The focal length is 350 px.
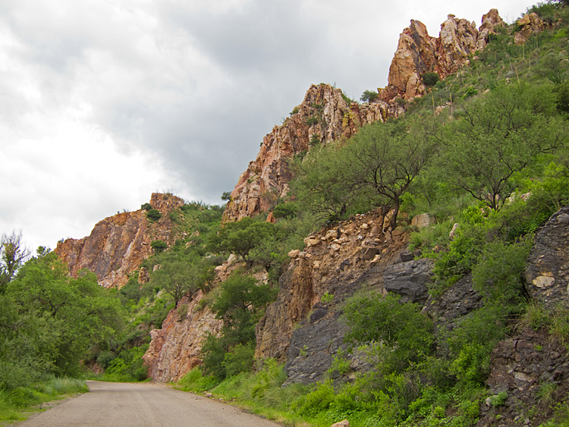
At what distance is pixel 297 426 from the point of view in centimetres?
997

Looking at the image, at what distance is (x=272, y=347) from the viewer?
19.5 meters

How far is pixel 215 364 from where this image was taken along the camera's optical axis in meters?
23.6

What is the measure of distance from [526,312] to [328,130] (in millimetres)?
63175

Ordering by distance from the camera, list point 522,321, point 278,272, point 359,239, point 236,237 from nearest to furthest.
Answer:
point 522,321
point 359,239
point 278,272
point 236,237

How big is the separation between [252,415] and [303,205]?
43.5ft

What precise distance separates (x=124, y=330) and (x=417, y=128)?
26.4 meters

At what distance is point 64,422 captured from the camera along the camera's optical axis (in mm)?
9992

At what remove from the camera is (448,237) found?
1295cm

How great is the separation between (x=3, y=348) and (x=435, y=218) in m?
18.8

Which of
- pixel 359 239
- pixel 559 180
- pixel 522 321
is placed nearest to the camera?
pixel 522 321

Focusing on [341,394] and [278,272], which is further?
[278,272]

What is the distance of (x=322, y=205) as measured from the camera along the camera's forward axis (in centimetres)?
2328

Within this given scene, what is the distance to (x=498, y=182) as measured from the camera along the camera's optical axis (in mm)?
13477

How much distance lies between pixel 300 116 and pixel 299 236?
4903 cm

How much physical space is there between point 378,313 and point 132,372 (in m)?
41.1

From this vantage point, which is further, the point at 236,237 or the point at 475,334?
the point at 236,237

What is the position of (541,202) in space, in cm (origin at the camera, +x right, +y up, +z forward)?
(673, 28, 929)

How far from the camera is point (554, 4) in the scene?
6469 cm

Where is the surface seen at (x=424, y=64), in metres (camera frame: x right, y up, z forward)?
(30.23, 32.12, 76.50)

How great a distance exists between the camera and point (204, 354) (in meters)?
26.9

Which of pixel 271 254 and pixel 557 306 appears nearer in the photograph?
pixel 557 306

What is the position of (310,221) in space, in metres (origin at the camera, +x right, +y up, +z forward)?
(2.37, -0.69, 32.12)
